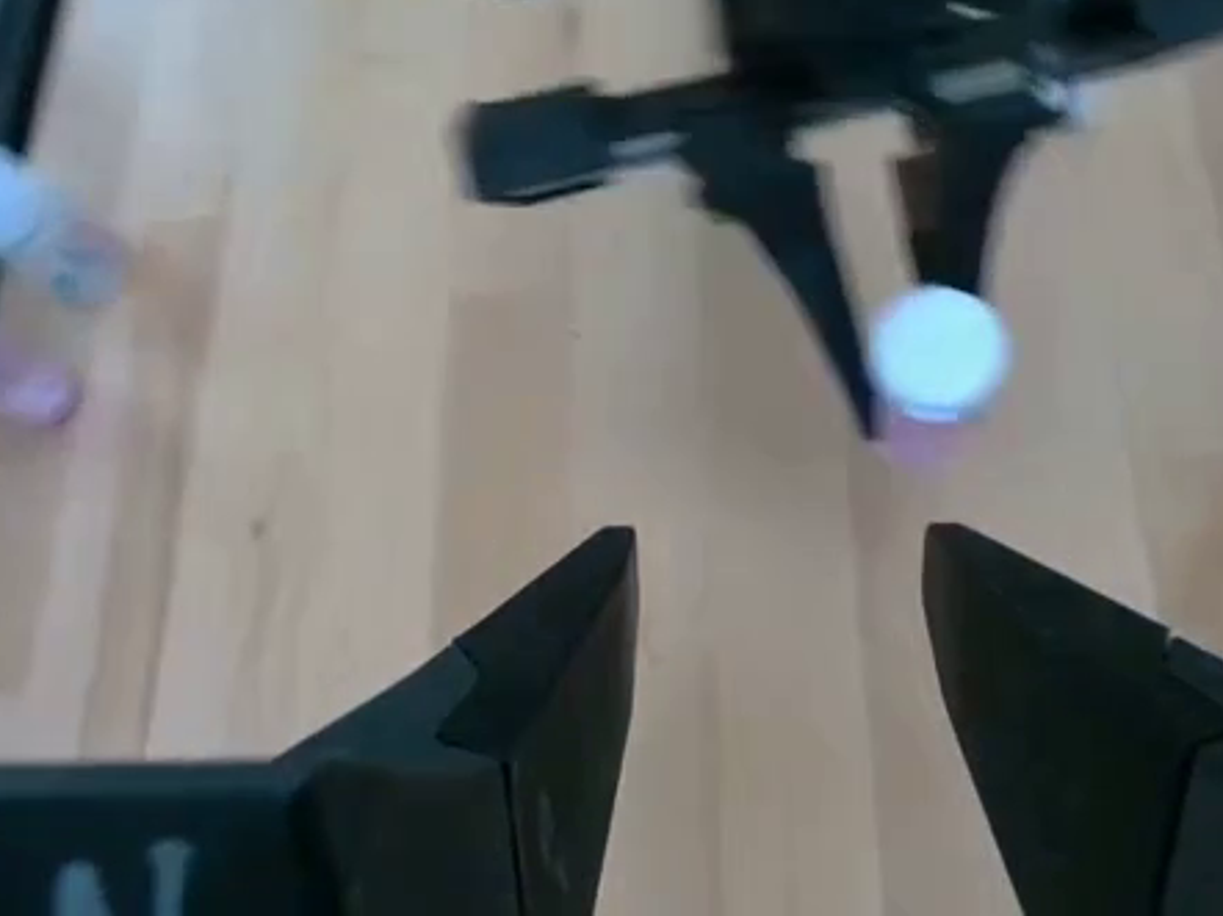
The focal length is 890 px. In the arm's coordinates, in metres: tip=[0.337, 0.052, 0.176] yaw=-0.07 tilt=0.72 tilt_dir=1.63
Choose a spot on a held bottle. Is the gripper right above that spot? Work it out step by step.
Held bottle: pixel (942, 358)
Where the gripper would land: (812, 671)
Error right in the image ~ 0.029 m
Error up in the image ~ 0.052 m
Image right, in the arm's axes = (cos(yaw), sin(yaw)) = (cos(-0.07), sin(-0.07)) = (0.998, -0.070)
Image up, in the arm's axes = (-sin(yaw), cos(yaw)) = (0.070, 0.998)
Move = error right * image right + error up * image up = 0.029 * (0.998, -0.070) + 0.052 * (0.070, 0.998) = (0.033, 0.050) m
New position = tip + move = (0.337, 0.052) + (0.033, 0.050) = (0.370, 0.102) m
Length of the move = sqrt(0.033**2 + 0.050**2) = 0.060 m
Lined up (within 0.02 m)? 0.060 >= 0.02, so no
